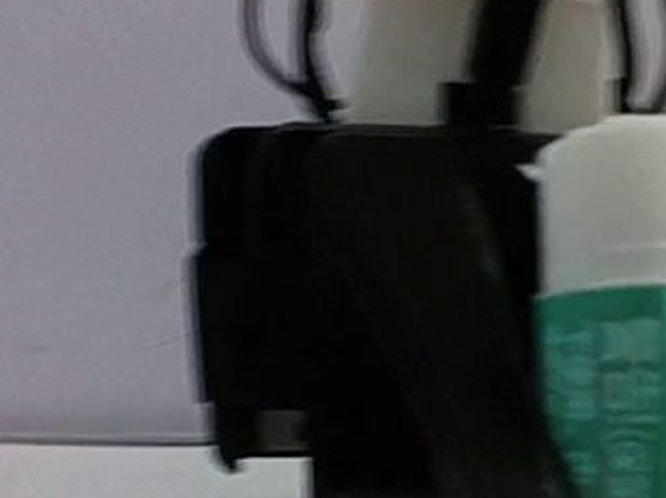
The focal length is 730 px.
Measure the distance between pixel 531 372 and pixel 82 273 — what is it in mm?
760

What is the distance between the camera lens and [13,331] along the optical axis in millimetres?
789

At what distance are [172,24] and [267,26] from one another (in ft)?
0.294

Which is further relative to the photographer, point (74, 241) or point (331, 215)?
point (74, 241)

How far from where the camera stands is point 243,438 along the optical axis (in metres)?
0.136

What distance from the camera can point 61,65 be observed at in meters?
0.673

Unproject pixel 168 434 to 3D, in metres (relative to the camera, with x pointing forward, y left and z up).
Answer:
(0.836, 0.198, -0.215)

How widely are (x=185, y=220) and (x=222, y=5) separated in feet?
0.725

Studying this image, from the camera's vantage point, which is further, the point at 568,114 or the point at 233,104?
the point at 233,104

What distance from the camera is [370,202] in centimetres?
9.2

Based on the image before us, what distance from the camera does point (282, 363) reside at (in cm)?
12.5

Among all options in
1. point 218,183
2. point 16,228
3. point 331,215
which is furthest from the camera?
point 16,228

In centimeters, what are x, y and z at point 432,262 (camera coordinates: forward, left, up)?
(8.1, -1.1, -0.2)

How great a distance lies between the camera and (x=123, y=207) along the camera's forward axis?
0.740 metres

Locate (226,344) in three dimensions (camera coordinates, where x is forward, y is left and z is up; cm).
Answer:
(12.8, 1.9, -1.7)

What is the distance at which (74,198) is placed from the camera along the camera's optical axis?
28.81 inches

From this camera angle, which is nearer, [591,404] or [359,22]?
[591,404]

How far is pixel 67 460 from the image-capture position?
78.5 centimetres

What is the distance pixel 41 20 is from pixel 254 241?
0.633m

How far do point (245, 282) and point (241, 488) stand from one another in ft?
2.266

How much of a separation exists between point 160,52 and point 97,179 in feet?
0.472

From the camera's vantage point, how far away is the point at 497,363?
6.6cm

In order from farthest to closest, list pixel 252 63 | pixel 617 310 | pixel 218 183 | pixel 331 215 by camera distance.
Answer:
1. pixel 252 63
2. pixel 218 183
3. pixel 331 215
4. pixel 617 310
